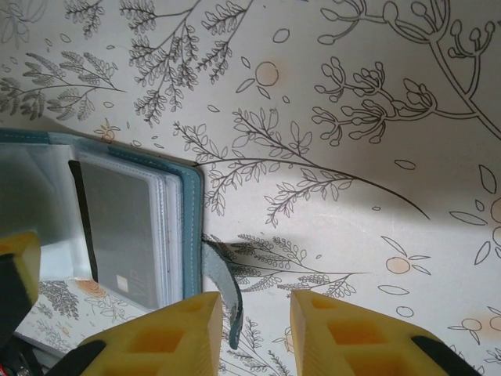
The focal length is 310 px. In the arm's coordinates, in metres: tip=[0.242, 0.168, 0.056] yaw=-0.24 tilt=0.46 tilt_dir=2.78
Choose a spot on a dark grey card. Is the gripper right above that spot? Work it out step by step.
Dark grey card: pixel (118, 227)
Spot straight below the gripper: (302, 232)
Offset right in the image ≈ -0.101 m
Offset up in the image ≈ -0.013 m
Image right, in the arm's axes = (cos(yaw), sin(yaw)) = (cos(-0.24), sin(-0.24)) = (0.971, -0.238)
Image up, in the arm's axes = (-sin(yaw), cos(yaw)) = (0.238, 0.971)
Move = offset right · image right + offset up · image up = -0.101 · (0.971, -0.238) + (-0.013) · (0.238, 0.971) = (-0.101, 0.011) m
New position = tip + move = (0.242, 0.168) + (-0.101, 0.011) = (0.141, 0.179) m
Length of the move = √((-0.101)² + 0.011²) = 0.102 m
Lined up (within 0.02 m)? 0.102 ≥ 0.02, so no
